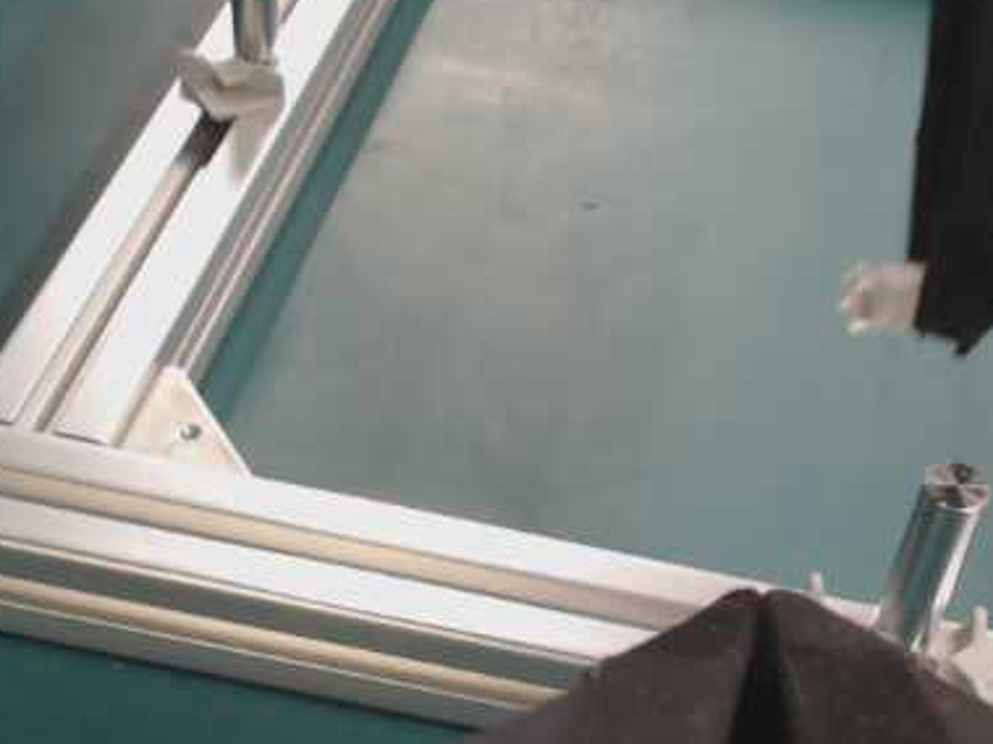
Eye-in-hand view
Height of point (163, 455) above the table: 1.7 cm
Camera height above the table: 29.1 cm
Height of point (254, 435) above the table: 0.0 cm
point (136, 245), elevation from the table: 2.2 cm
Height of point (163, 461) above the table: 2.7 cm
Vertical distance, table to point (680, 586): 2.3 cm
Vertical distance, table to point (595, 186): 0.0 cm
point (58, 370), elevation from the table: 2.3 cm
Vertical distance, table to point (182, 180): 2.0 cm
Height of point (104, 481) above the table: 2.8 cm
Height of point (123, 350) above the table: 2.3 cm
